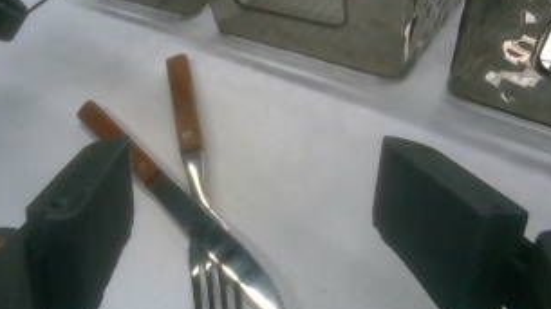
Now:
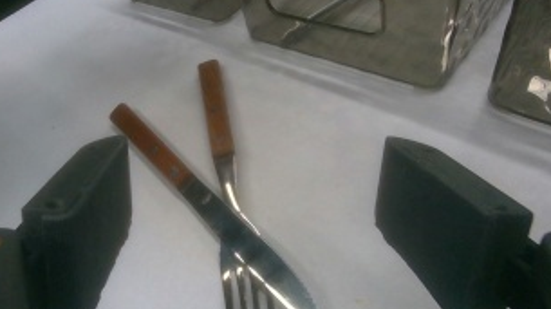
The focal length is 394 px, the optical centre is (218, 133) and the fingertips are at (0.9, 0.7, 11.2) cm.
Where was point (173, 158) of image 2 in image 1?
[141, 154]
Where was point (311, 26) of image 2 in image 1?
[278, 19]
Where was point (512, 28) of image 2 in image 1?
[467, 18]
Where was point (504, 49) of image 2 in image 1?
[461, 39]
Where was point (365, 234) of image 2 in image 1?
[332, 225]
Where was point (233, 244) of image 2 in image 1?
[202, 240]
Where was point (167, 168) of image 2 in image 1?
[135, 165]
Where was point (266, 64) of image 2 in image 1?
[234, 57]
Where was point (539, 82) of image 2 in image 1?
[494, 71]
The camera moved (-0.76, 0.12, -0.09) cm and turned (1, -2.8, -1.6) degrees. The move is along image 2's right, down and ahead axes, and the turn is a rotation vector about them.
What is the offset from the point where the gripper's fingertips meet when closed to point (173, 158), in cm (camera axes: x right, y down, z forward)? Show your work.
Same point in image 1: (141, 154)
Lens distortion: small
Corrected for the turn = (141, 154) rotated by (-1, 2.8, 1.6) degrees = (160, 159)
Shift in x = 160 − 173 = -13 px
Pixels from centre = 160 − 218 = -58 px
Depth = (focal length × move right − pixels from centre × move ahead) / shift = (394 × (-0.76) − (-58) × (-0.09)) / (-13) = (-299.44 − 5.22) / (-13) = -304.66 / (-13) = 23.4 cm
Right of the camera = (x − centre x) × depth / focal length = (173 − 218) × 23.4 / 394 = -2.7 cm
Down from the camera = (y − centre y) × depth / focal length = (158 − 133) × 23.4 / 394 = 1.5 cm
From the fingertips = (right, down, depth) − fingertips = (-2.7, 1.5, 23.4) − (0.9, 0.7, 11.2) = (-3.6, 0.8, 12.2) cm
Is that point where the fingertips would close? no
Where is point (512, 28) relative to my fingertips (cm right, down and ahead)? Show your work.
Same point in image 1: (467, 18)
Lens distortion: small
Corrected for the turn = (467, 18) rotated by (-1, 2.8, 1.6) degrees = (497, 29)
Shift in x = 497 − 512 = -15 px
Pixels from centre = 497 − 218 = 279 px
Depth = (focal length × move right − pixels from centre × move ahead) / shift = (394 × (-0.76) − 279 × (-0.09)) / (-15) = (-299.44 − (-25.11)) / (-15) = -274.33 / (-15) = 18.3 cm
Right of the camera ≈ 13.8 cm
Down from the camera ≈ -5.0 cm
From the fingertips = (right, down, depth) − fingertips = (13.8, -5.0, 18.3) − (0.9, 0.7, 11.2) = (12.9, -5.7, 7.1) cm
Is that point where the fingertips would close? no
